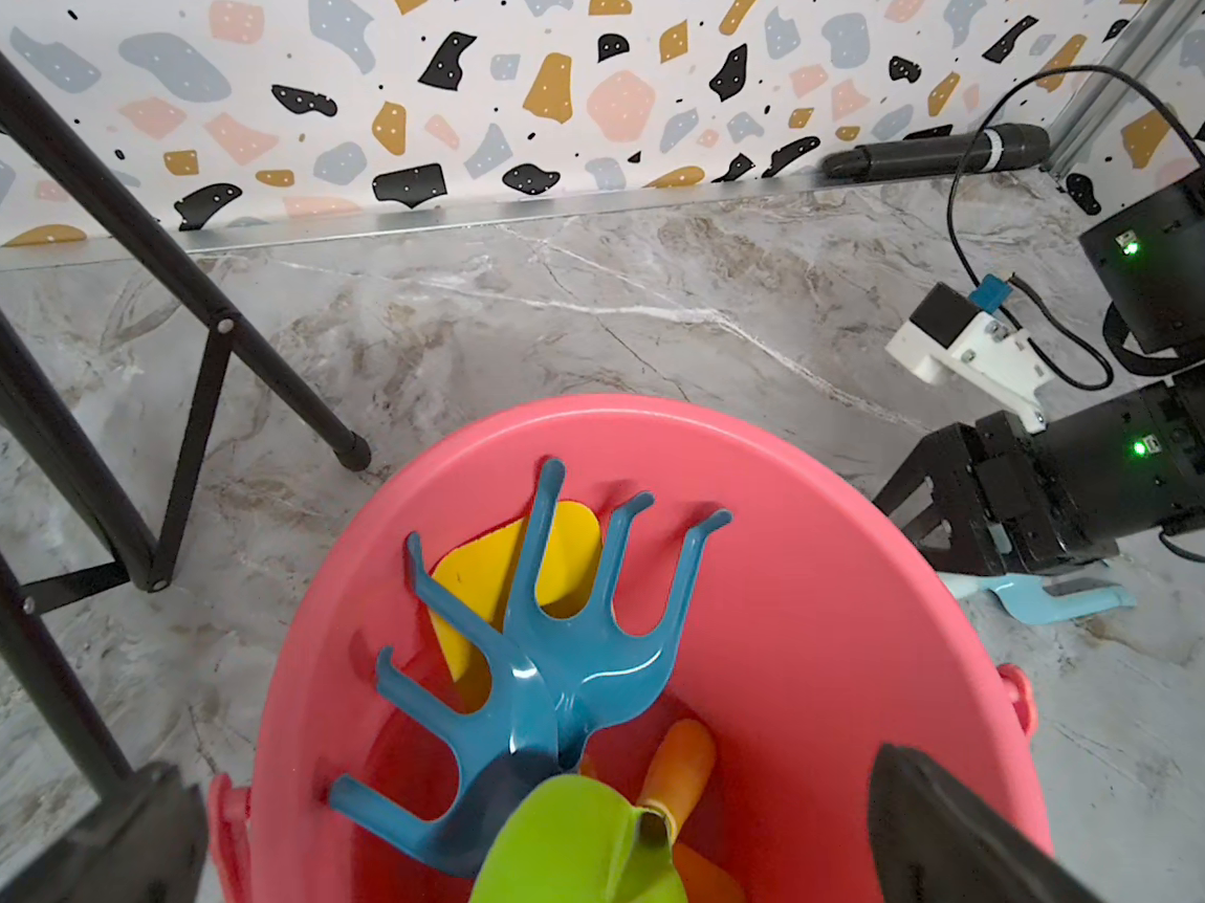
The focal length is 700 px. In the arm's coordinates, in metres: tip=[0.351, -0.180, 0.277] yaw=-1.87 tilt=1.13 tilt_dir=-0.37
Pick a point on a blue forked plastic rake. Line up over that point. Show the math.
Blue forked plastic rake: pixel (555, 663)
Spot straight below the gripper: (463, 887)
Gap right in the image ≈ 0.032 m
Gap up in the image ≈ 0.067 m
Image right, in the arm's axes = (cos(yaw), sin(yaw)) = (cos(-1.87), sin(-1.87)) = (-0.295, -0.956)
Image up, in the arm's axes = (-sin(yaw), cos(yaw)) = (0.956, -0.295)
Move = gap right · image right + gap up · image up = 0.032 · (-0.295, -0.956) + 0.067 · (0.956, -0.295) = (0.055, -0.050) m
New position = tip + move = (0.351, -0.180) + (0.055, -0.050) = (0.406, -0.230) m
Distance to move = √(0.055² + (-0.050)²) = 0.074 m
Lined up already (within 0.02 m)? 0.074 ≥ 0.02, so no
